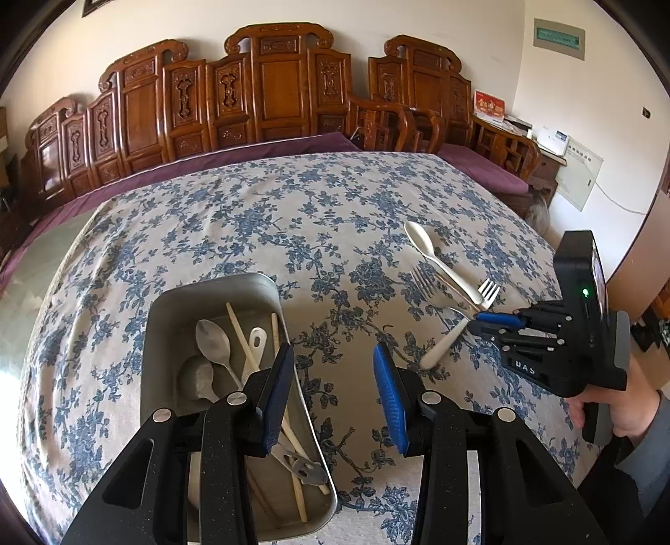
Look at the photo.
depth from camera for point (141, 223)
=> 0.376 m
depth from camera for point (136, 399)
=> 0.176 m
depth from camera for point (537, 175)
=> 1.078 m
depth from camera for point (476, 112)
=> 1.199 m
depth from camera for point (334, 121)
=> 1.093 m
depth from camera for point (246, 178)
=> 0.486 m
